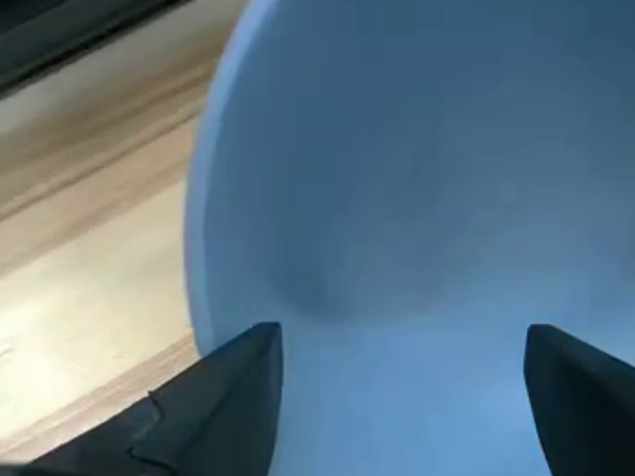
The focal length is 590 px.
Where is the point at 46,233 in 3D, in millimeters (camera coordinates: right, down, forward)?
(-68, -1, 154)

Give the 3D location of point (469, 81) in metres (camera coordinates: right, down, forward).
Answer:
(0.033, -0.034, 0.129)

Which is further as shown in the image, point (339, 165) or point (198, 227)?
point (339, 165)

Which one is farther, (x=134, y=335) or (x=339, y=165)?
(x=134, y=335)

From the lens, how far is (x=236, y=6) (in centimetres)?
15.4

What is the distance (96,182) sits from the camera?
0.15 m

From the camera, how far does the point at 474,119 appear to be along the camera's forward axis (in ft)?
0.44

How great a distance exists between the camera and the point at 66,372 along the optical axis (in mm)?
158

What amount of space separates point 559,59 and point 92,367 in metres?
0.14

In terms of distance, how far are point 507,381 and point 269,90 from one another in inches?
3.54

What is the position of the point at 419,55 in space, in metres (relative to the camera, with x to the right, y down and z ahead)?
(0.021, -0.037, 0.121)

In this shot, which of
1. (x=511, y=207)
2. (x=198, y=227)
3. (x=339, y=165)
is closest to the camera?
(x=198, y=227)

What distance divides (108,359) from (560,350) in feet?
0.39

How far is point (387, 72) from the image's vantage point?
12.0 cm

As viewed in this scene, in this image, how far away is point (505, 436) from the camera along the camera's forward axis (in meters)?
0.13

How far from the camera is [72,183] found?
0.15 metres

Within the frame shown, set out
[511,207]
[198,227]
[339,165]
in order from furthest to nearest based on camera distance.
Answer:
[511,207] > [339,165] > [198,227]

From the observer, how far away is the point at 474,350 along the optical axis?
0.469 ft

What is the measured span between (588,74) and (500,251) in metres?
0.05

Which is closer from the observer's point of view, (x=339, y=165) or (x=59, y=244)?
(x=339, y=165)

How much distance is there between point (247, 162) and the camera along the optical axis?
0.10 meters

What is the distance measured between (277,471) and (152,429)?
44 mm

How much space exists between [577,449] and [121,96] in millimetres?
129
